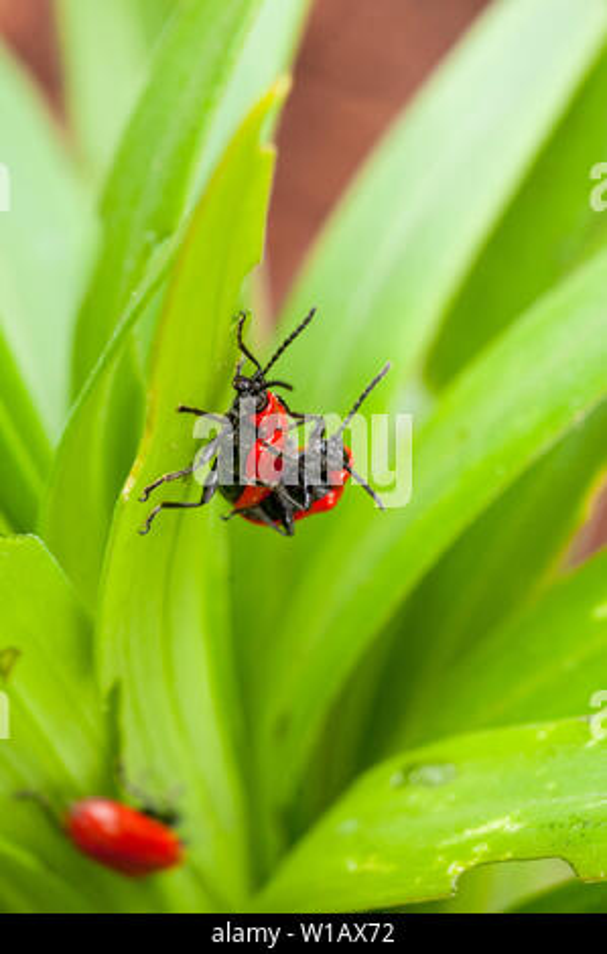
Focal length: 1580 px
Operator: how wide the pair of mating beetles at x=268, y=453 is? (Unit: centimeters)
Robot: roughly 1.0 centimeters
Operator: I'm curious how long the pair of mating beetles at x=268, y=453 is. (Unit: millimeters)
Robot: It measures roughly 15 millimeters.
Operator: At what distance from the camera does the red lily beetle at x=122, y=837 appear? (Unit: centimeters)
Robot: Approximately 8.5 centimeters.
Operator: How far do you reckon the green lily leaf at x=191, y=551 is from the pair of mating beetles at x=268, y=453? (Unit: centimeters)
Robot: About 0.7 centimeters.
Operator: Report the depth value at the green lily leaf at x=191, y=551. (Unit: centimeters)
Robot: About 7.9 centimeters from the camera.
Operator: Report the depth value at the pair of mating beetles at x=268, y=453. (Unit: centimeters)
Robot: Around 7.7 centimeters.
